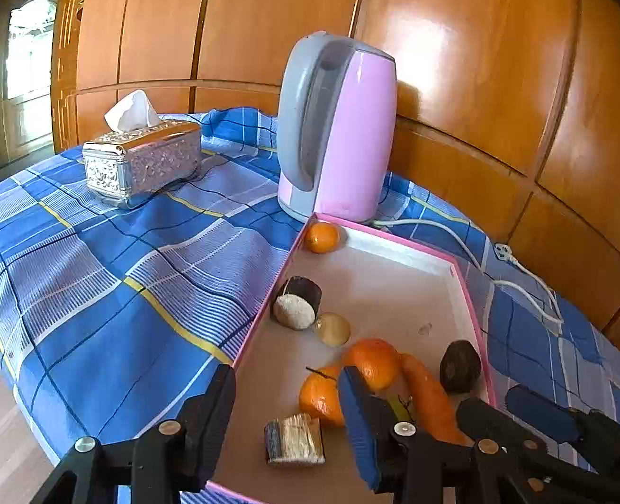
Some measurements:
Input: depth of the surface at (257, 217)
1) 0.245 m
2) 0.361 m
Output: 2
Input: Find the distance between the surface at (378, 149) and the camera.
1) 0.334 m
2) 0.171 m
3) 0.088 m
4) 0.045 m
Output: 1
Input: How far from the surface at (280, 355) is the carrot at (428, 399)?
1) 1.152 m
2) 0.110 m
3) 0.526 m
4) 0.240 m
Output: 2
Input: What's the range from the camera to the carrot at (428, 399)?
1) 0.339 m
2) 0.167 m
3) 0.082 m
4) 0.040 m
Output: 2
